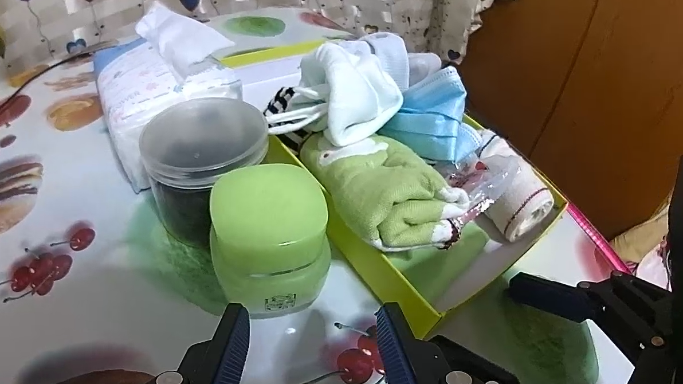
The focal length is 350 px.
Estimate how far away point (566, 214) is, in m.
0.245
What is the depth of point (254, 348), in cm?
16.2
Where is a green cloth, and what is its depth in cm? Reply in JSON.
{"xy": [383, 189], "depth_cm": 14.6}
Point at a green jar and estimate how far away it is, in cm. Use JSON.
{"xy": [269, 212], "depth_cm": 13.9}
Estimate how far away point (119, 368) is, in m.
0.145
